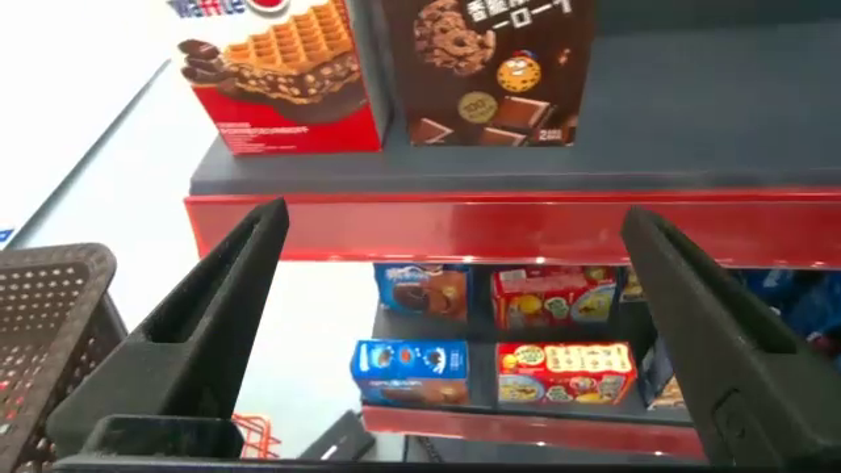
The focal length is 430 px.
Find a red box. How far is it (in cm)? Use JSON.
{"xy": [547, 296], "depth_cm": 52.0}
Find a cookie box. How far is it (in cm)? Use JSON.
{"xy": [408, 372], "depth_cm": 48.0}
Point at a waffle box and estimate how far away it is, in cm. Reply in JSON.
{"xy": [279, 61], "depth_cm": 20.5}
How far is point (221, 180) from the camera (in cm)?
24.6
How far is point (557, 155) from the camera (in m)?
0.222
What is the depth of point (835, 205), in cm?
19.3
